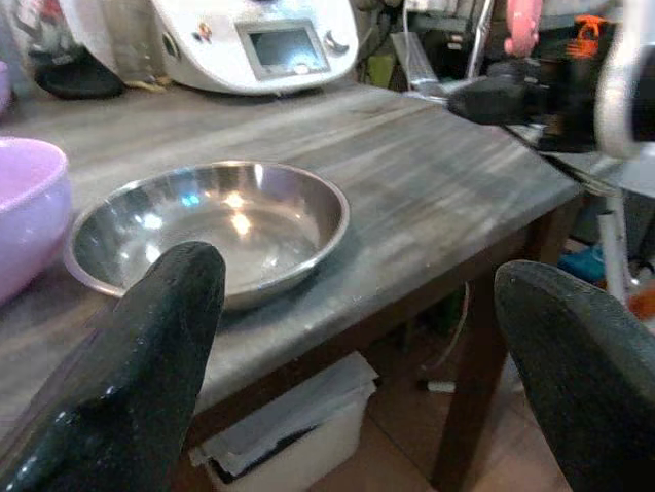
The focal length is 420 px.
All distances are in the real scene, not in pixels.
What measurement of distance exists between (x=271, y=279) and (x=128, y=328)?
13.5 centimetres

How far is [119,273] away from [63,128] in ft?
1.185

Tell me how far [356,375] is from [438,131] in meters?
0.461

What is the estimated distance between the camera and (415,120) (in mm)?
497

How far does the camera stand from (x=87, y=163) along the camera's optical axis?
0.397 m

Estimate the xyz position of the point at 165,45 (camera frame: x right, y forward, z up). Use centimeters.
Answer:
(-22.1, 56.7, 27.3)

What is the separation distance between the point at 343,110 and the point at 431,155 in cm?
18.3

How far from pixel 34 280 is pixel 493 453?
92.5 cm

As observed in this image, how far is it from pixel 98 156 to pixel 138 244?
0.208m

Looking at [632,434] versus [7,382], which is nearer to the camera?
[632,434]

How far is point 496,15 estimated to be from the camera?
27.20 inches

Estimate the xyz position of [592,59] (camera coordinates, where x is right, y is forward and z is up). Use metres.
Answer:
(0.130, 0.203, 0.092)

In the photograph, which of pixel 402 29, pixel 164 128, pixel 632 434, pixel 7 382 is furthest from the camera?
pixel 402 29

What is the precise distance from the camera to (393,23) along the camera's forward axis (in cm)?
81.3

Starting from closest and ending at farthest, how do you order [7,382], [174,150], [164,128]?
[7,382] → [174,150] → [164,128]

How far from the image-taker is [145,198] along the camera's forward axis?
0.901ft

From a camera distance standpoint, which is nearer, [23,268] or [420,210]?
[23,268]

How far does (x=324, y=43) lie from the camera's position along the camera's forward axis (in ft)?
1.997

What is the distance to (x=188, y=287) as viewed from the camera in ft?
0.257

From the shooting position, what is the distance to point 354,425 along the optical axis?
2.669ft

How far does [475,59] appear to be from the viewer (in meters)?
0.721

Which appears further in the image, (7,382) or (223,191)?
(223,191)

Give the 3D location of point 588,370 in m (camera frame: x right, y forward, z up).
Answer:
(0.042, 0.067, -0.020)
